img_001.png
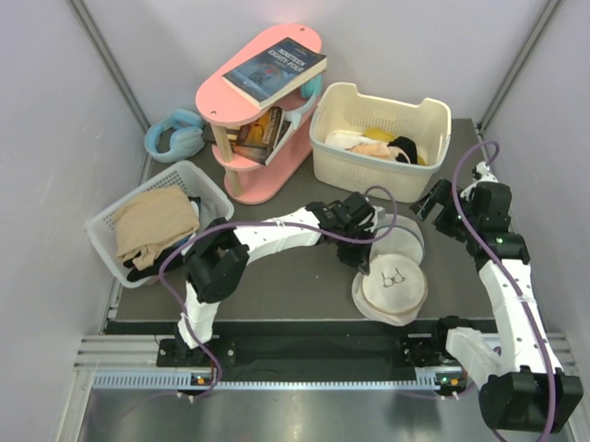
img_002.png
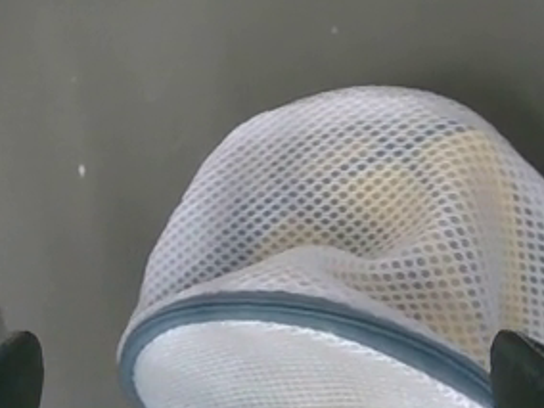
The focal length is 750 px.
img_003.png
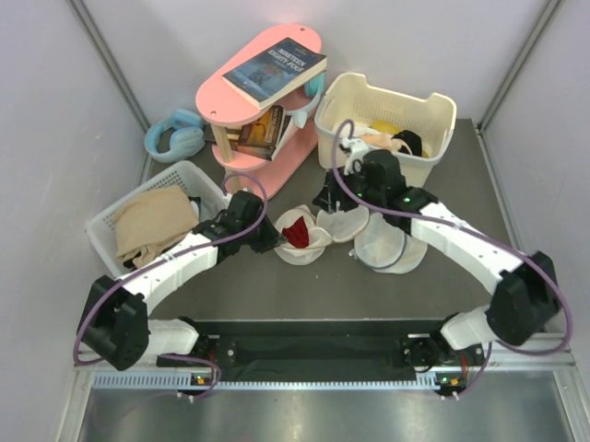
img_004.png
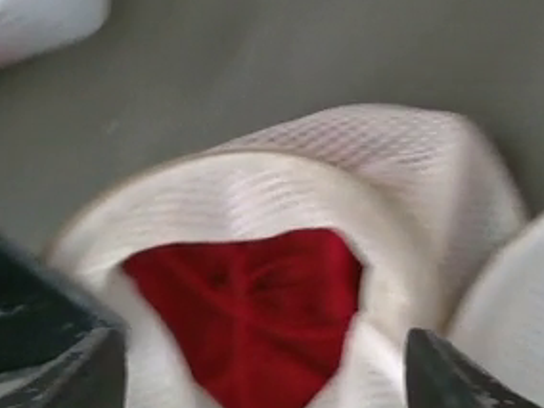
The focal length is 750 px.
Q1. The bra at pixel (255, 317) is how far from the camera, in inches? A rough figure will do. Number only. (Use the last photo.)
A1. 12

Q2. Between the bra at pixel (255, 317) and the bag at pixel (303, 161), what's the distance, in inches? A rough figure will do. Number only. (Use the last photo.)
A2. 3

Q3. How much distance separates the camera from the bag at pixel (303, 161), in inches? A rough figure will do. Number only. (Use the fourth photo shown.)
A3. 10

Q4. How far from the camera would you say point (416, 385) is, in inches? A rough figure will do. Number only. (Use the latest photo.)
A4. 5

